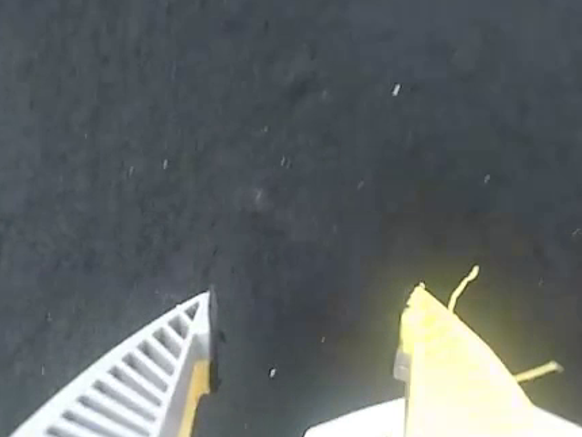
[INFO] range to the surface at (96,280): 189 millimeters
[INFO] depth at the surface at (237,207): 207 millimeters
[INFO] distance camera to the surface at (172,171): 207 millimeters
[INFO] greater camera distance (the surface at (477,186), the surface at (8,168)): the surface at (477,186)
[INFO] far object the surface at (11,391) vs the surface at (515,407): the surface at (11,391)
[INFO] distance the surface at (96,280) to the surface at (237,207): 51 millimeters
